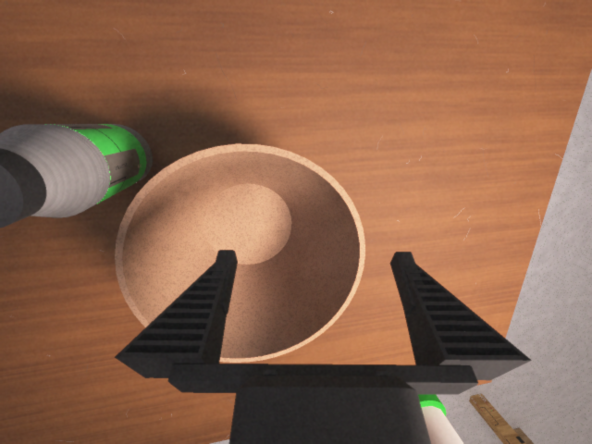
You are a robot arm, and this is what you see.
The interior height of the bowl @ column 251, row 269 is 8.0 centimeters.
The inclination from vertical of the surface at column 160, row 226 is 23 deg.
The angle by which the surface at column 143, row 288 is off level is 74 deg.
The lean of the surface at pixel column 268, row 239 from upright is 90 deg.
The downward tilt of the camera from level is 67 deg.
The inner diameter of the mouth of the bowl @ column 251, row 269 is 15.2 centimeters.
